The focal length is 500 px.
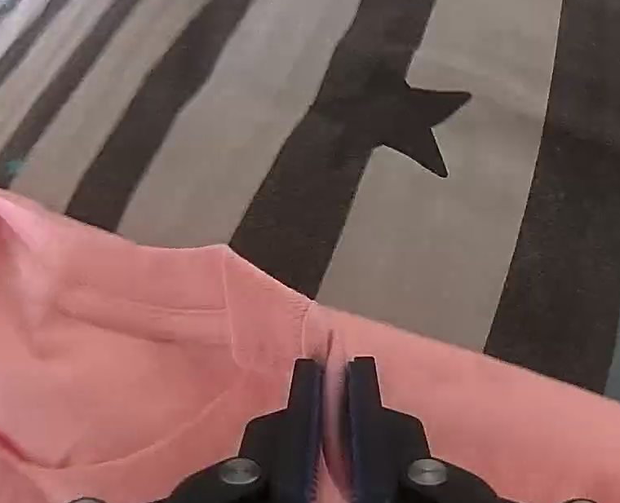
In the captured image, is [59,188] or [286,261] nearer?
[286,261]

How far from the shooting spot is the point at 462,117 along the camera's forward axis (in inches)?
7.17

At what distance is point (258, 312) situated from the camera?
0.158 metres

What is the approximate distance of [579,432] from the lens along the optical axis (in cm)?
11.6

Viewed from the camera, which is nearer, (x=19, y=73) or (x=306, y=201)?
(x=306, y=201)

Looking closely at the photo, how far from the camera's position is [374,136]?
18.9cm

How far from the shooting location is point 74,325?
17.8 cm

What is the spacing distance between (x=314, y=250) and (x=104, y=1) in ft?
0.869

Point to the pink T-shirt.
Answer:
(537, 461)

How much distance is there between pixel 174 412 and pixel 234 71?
15.2 centimetres

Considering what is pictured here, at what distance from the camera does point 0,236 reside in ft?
0.678

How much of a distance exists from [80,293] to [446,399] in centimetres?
13.7

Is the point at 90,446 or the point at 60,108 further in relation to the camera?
the point at 60,108

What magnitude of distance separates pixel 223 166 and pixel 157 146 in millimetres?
41

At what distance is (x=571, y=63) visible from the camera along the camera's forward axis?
0.603 ft

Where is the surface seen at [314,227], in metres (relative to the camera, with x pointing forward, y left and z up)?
(0.180, -0.002, 0.008)

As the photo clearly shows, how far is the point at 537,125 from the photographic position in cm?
17.4

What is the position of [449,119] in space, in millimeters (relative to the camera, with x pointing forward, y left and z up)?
(183, -53, 50)
